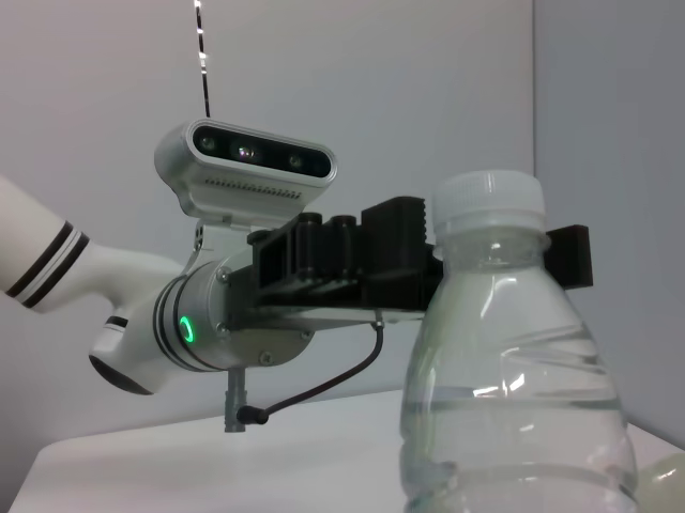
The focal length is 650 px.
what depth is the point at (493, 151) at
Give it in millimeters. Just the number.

827

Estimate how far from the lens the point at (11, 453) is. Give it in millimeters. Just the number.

718

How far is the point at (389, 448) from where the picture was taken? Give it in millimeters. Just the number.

655

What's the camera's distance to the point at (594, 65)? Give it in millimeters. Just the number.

696

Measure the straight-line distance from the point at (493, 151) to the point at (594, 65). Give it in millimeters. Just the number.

167

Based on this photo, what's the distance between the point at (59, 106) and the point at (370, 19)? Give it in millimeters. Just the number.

359

